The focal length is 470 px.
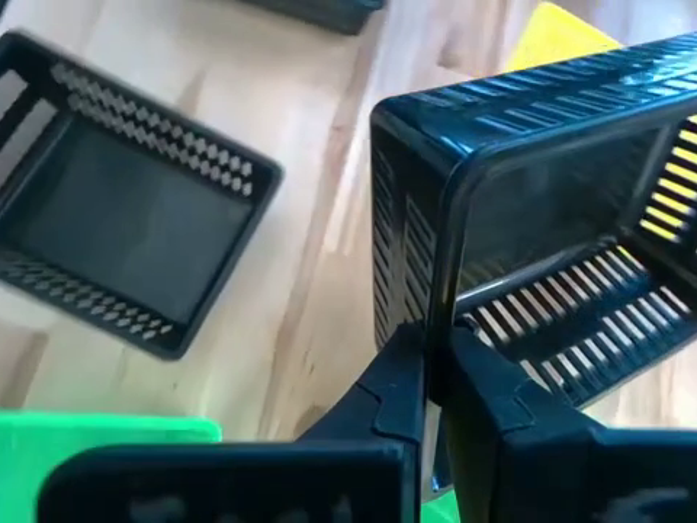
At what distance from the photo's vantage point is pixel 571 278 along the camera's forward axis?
0.588ft

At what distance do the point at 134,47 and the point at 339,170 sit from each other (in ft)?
0.498

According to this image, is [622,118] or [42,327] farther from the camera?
[42,327]

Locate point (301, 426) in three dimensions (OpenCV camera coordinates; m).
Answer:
(-0.027, 0.096, 0.278)

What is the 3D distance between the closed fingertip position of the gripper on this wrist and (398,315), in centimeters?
1.4

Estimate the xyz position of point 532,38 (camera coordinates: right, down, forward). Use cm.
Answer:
(11.6, -14.1, 28.8)

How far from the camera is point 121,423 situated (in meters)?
0.255

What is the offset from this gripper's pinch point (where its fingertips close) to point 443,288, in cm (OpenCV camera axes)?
(0.0, -1.3, -1.8)

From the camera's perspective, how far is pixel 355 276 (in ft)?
0.980

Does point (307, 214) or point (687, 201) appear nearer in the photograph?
point (687, 201)

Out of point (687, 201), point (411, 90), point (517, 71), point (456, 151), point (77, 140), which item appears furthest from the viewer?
point (411, 90)

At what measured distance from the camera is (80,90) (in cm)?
26.8

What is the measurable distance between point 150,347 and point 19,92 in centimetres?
15.9

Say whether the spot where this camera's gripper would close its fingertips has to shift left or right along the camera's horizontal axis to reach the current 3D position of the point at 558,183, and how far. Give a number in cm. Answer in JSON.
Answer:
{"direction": "right", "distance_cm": 5.4}

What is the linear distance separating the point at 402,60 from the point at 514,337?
24.0 cm

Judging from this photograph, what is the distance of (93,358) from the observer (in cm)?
27.3

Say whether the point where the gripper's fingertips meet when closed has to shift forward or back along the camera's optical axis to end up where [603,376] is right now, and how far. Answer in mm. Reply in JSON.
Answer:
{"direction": "forward", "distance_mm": 48}

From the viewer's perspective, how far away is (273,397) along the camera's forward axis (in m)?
0.280

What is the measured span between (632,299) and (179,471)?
7.31 inches

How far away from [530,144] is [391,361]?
0.150ft

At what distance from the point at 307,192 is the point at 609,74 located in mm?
218

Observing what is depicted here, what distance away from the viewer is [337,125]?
0.316 meters

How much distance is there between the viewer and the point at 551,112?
3.54 inches

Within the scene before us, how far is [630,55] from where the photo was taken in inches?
4.50

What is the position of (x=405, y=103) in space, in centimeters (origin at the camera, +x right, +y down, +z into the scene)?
(1.3, -3.4, 10.1)

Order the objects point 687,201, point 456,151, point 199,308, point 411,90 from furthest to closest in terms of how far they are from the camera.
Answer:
point 411,90 → point 199,308 → point 687,201 → point 456,151

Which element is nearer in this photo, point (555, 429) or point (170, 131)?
point (555, 429)
